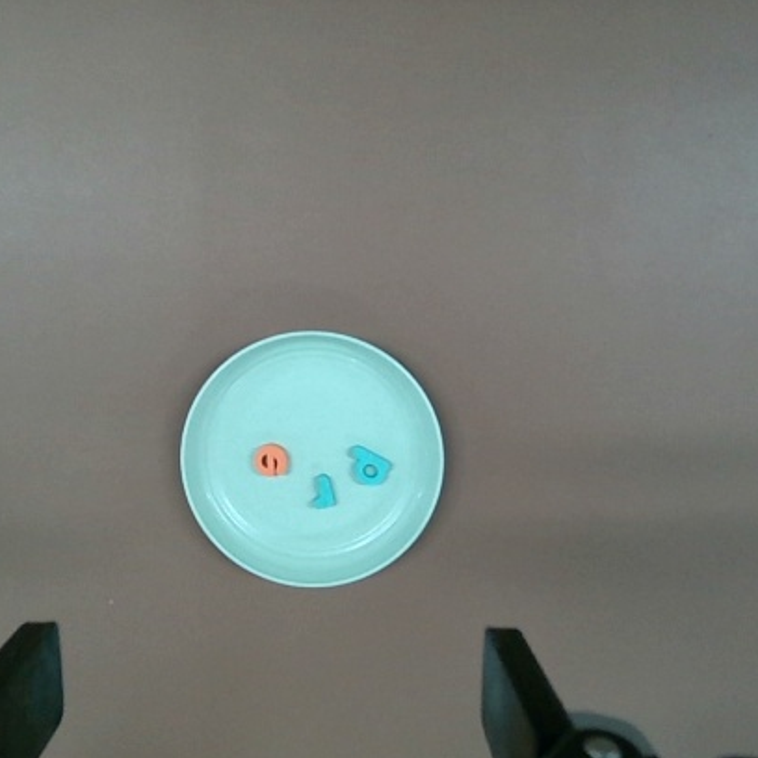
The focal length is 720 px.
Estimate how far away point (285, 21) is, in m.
0.52
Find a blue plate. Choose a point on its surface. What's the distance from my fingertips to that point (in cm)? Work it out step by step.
Where the fingertips would meet: at (278, 643), depth ≈ 16.4 cm
Blue plate: at (324, 396), depth ≈ 55.6 cm
Forward = object depth - fingertip depth = 55.6 - 16.4 = 39.2 cm
Right of the fingertips ≈ 0.9 cm
Down from the fingertips ≈ -4.8 cm
Straight-line distance = √(forward² + right² + down²) = √(39.2² + 0.9² + (-4.8)²) = 39.5 cm
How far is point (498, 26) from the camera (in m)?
0.52
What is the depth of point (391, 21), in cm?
52.1
